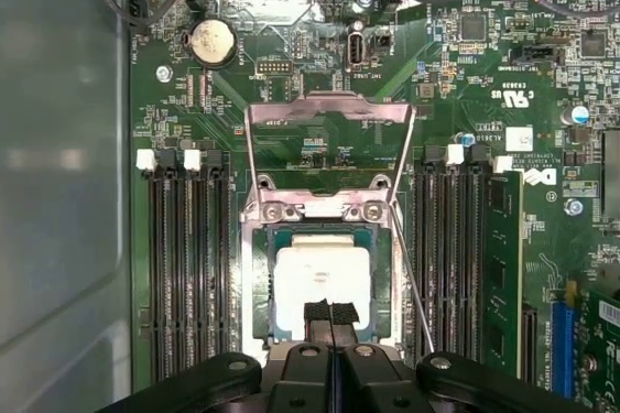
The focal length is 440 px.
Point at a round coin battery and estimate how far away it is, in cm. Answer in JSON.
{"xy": [213, 42], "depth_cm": 20.0}
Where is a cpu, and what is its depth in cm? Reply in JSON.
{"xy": [323, 274], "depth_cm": 20.1}
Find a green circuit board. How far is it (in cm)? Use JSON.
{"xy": [471, 72], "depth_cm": 20.8}
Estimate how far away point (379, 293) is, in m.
0.207
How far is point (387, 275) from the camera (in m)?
0.207
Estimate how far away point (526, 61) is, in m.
0.204
